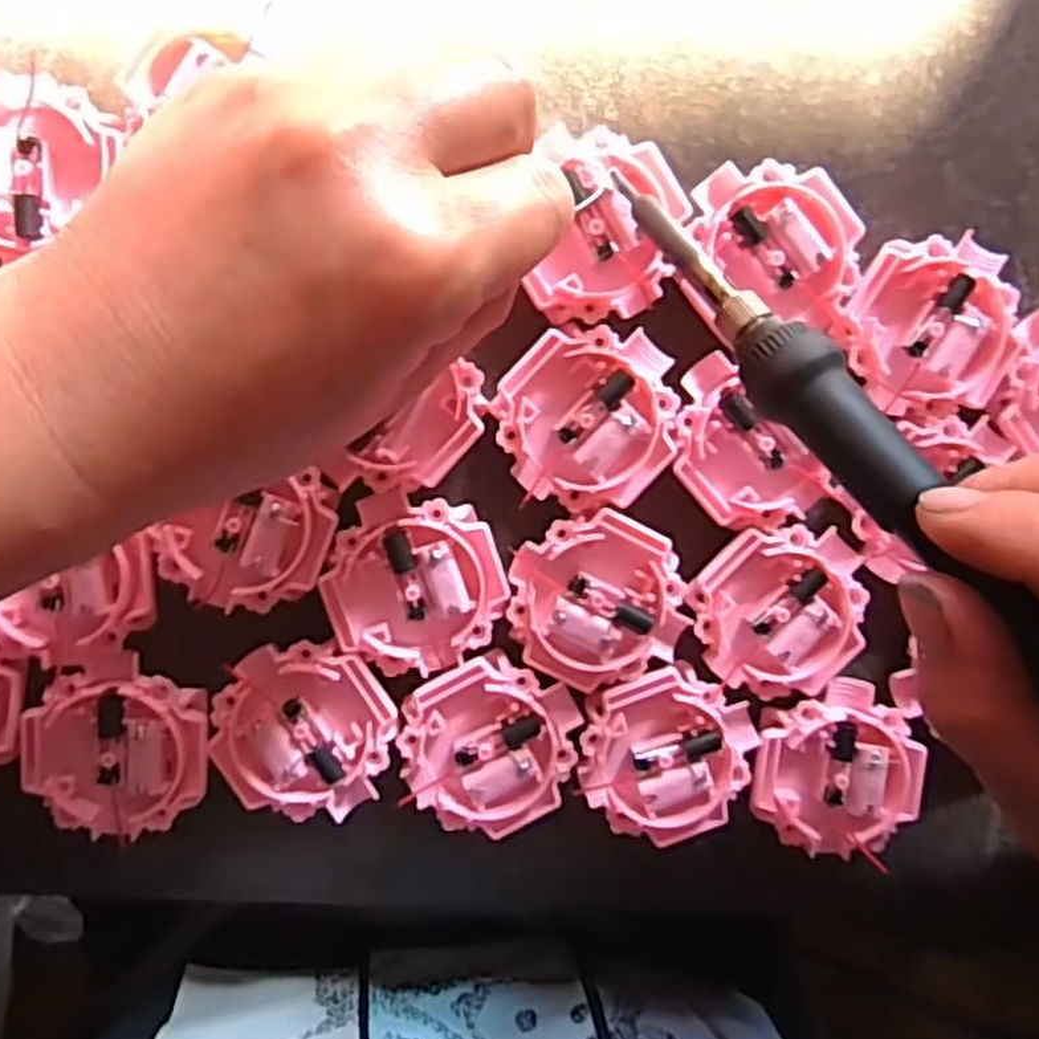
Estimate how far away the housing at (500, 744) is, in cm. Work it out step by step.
Edge pixels: (494, 650), (494, 840)
Physical size ≈ 5.8 cm
Size in the image = 840 - 650 = 190 px
Focal length ≈ 880 px
Distance from the camera = focal length · physical size / size in the image = 880 · 5.8 / 190 = 26.9 cm
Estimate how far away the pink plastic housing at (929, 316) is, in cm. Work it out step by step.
Edge pixels: (932, 235), (933, 415)
Physical size ≈ 5.5 cm
Size in the image = √((933 - 932)² + (415 - 235)²) = 180 px
Distance from the camera = focal length · physical size / size in the image = 880 · 5.5 / 180 = 26.9 cm
